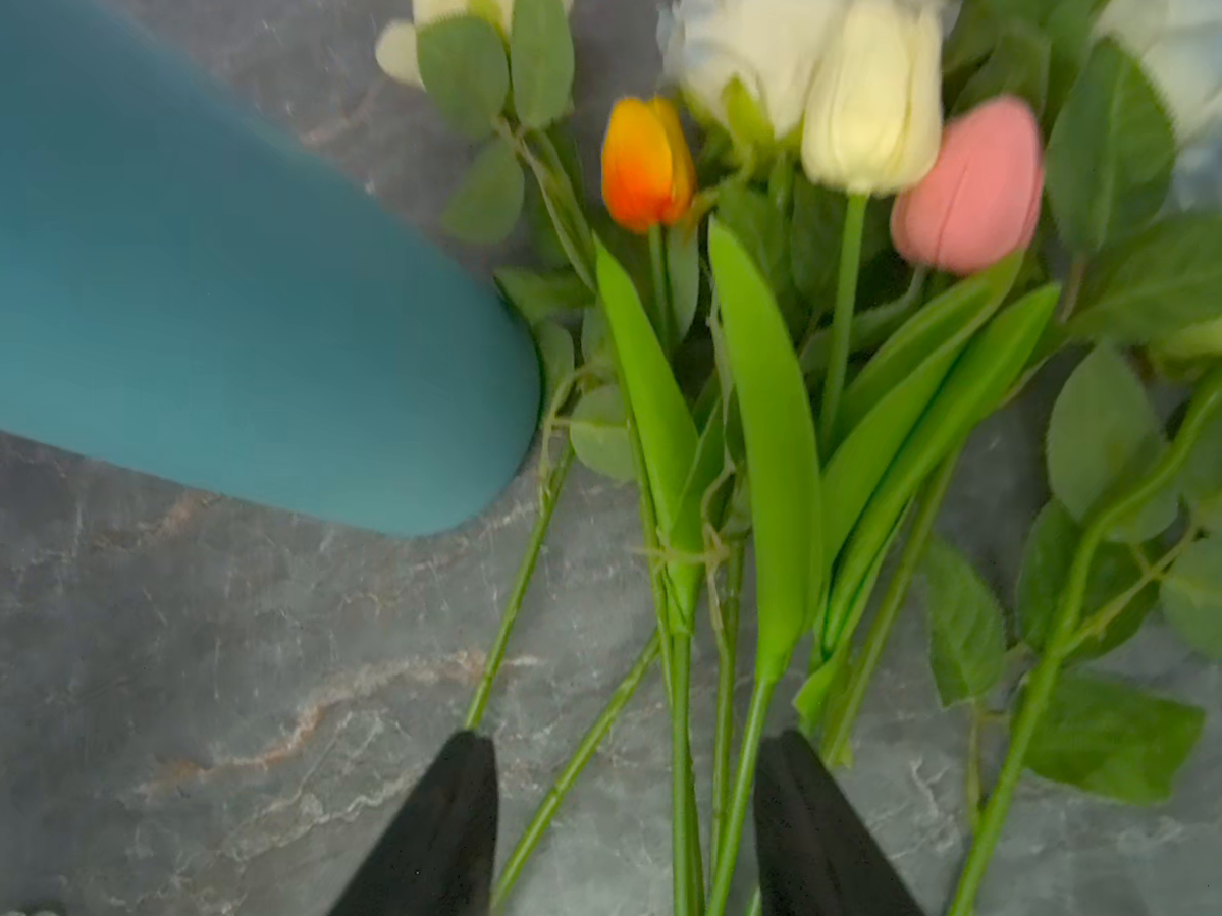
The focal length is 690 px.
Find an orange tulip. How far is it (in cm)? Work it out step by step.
Position in the image: (644, 154)
Opposite edges: (602, 166), (692, 163)
Size in the image = sqrt((692 - 602)^2 + (166 - 163)^2) = 90 px
True size ≈ 3.1 cm
Distance from the camera = focal length * true size / size in the image = 690 * 3.1 / 90 = 23.8 cm
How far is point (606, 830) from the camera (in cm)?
22.7
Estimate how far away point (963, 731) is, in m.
0.209
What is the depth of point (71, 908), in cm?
27.4
